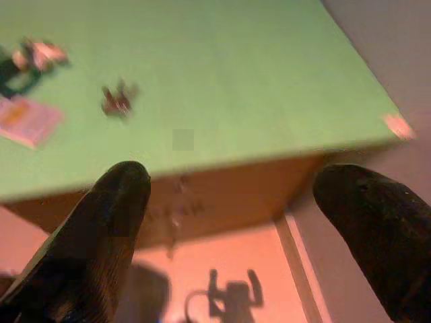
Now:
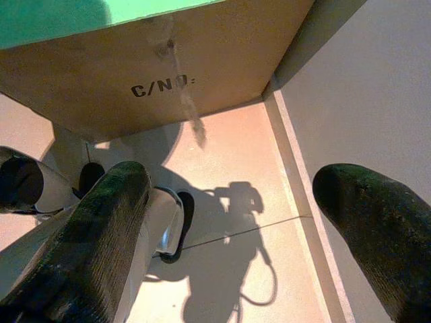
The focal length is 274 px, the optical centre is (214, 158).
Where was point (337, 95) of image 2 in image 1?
hidden
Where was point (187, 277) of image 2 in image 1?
out of view
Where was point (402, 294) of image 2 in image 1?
on the gripper
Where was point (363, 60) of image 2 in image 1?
hidden
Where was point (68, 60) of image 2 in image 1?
hidden
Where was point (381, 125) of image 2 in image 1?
hidden
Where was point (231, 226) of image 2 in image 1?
out of view
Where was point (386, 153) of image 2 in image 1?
out of view
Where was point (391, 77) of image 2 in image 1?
hidden
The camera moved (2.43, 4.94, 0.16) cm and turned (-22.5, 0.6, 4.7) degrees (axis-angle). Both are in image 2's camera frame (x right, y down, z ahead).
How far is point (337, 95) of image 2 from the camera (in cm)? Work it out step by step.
Same point in image 1: hidden, so can't triangulate
Depth by eye ≈ 47.0 cm
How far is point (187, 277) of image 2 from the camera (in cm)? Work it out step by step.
Same point in image 1: out of view, so can't triangulate
Depth by eye ≈ 67.4 cm
